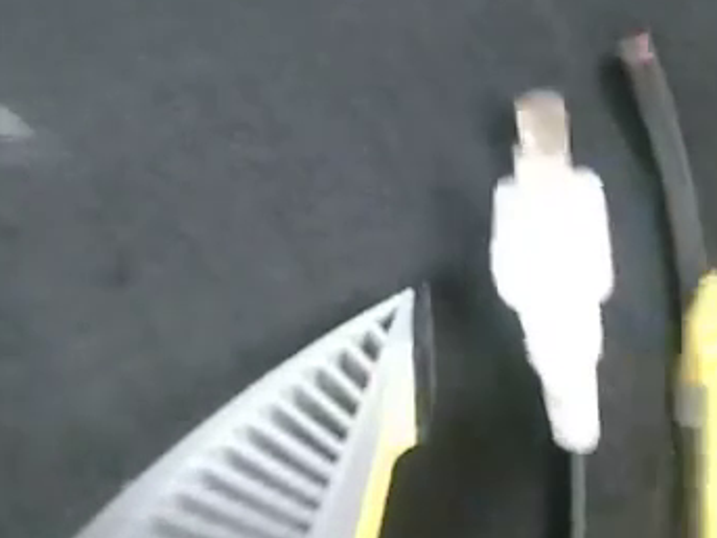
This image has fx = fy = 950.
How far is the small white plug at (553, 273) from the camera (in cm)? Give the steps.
Real size ~ 1.7 cm
Edges: (492, 273), (613, 273)
Size in pixels = 613 - 492 = 121 px
Distance from the camera = focal length * real size / size in pixels = 950 * 1.7 / 121 = 13.3 cm
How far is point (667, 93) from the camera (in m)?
0.142
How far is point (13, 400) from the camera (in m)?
0.125
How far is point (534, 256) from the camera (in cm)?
12.9
